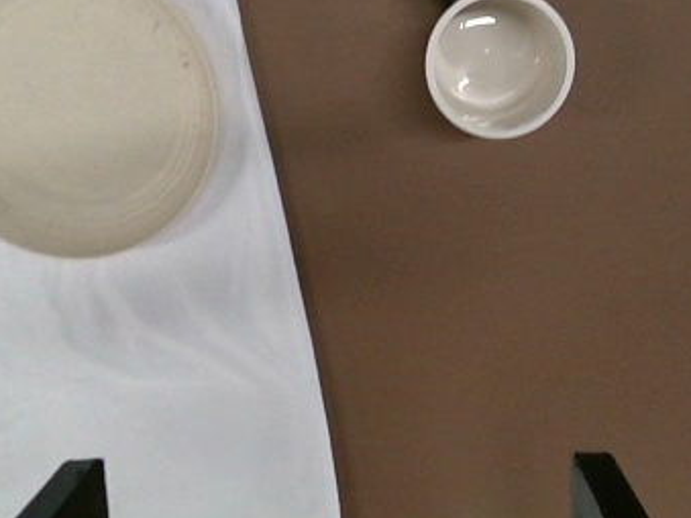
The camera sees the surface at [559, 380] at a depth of twenty-five inches.
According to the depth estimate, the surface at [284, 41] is twenty-three inches from the camera.
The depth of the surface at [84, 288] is twenty-five inches.
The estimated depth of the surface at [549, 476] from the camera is twenty-seven inches.
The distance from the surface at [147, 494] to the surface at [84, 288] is seven inches.
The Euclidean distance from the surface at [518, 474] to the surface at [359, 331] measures seven inches.
